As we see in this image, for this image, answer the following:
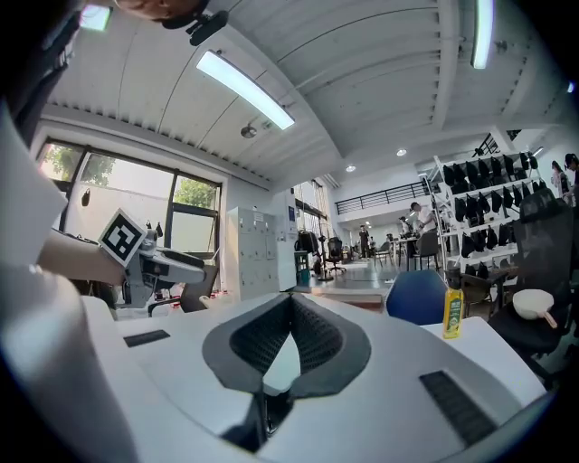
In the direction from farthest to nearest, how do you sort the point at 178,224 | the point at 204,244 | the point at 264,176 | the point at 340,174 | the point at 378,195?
1. the point at 340,174
2. the point at 378,195
3. the point at 264,176
4. the point at 204,244
5. the point at 178,224

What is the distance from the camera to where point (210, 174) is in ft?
7.778

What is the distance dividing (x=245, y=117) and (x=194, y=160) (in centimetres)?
123.4

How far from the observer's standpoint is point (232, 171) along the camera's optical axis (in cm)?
257.5

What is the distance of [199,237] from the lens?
2.354 m

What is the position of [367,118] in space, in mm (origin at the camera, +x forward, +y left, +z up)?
(1605, -1177, 1681)

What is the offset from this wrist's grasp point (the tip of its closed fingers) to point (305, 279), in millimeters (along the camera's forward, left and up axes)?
(3216, -368, -1277)

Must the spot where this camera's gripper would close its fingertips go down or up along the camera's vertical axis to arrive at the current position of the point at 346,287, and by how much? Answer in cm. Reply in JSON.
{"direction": "down", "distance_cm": 114.0}

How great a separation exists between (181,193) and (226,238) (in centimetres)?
120.7

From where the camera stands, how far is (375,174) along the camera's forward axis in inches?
167.84

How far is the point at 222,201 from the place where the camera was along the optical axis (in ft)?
8.433

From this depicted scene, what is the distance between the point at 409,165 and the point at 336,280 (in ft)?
14.925

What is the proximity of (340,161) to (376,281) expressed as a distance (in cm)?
251.4

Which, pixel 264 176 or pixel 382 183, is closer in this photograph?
pixel 264 176

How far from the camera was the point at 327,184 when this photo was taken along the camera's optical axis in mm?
5087

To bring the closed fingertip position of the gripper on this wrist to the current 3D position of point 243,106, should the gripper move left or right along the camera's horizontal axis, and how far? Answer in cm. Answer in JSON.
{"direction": "left", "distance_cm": 60.6}

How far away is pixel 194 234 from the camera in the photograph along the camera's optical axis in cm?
227.2

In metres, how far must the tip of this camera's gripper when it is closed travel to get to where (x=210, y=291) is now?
1.143

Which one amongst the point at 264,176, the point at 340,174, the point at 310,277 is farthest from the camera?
the point at 340,174

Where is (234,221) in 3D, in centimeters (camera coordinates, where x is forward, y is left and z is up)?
(215.3, 92.4, 10.3)

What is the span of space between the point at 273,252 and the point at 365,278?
2.118 metres

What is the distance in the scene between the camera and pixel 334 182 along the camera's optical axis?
16.131 feet

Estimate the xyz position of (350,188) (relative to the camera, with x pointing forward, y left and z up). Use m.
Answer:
(4.767, -2.216, 1.448)

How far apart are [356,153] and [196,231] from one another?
11.058ft

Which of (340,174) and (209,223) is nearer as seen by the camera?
(209,223)

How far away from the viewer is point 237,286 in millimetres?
1936
